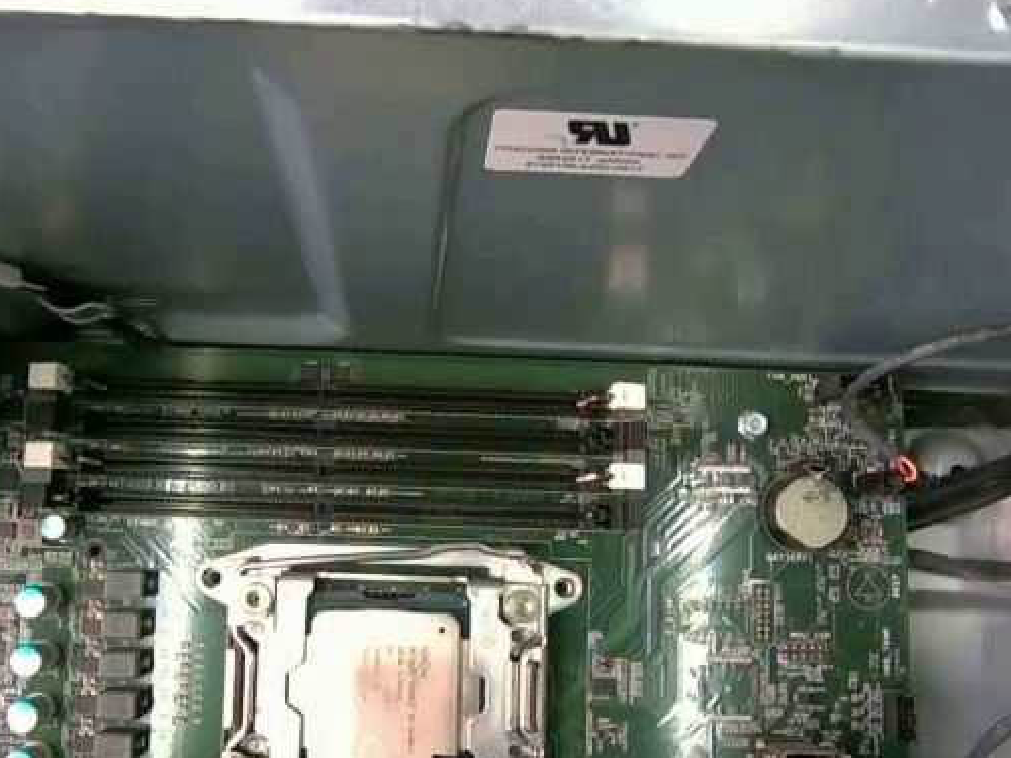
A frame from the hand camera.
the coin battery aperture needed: 23 millimeters.
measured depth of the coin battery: 214 millimeters.
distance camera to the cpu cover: 205 millimeters.
